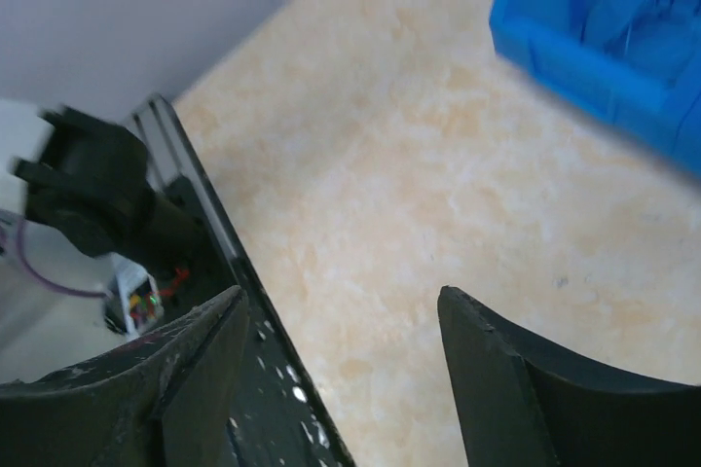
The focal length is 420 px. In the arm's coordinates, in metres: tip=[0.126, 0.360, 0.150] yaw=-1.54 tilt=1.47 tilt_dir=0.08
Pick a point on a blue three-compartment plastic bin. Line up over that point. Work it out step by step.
Blue three-compartment plastic bin: at (658, 62)
Where the gripper would land: (442, 386)
Error right in the image ~ 0.179 m
Error up in the image ~ 0.191 m
Image right, in the arm's axes = (cos(yaw), sin(yaw)) = (cos(-1.54), sin(-1.54)) = (0.031, -1.000)
Image up, in the arm's axes = (-sin(yaw), cos(yaw)) = (1.000, 0.031)
Move = error right * image right + error up * image up = 0.179 * (0.031, -1.000) + 0.191 * (1.000, 0.031) = (0.197, -0.173) m
Goal = tip + move = (0.126, 0.360) + (0.197, -0.173) = (0.323, 0.187) m
Distance to move = sqrt(0.197**2 + (-0.173)**2) = 0.262 m
Lined up already (within 0.02 m)? 0.262 >= 0.02, so no
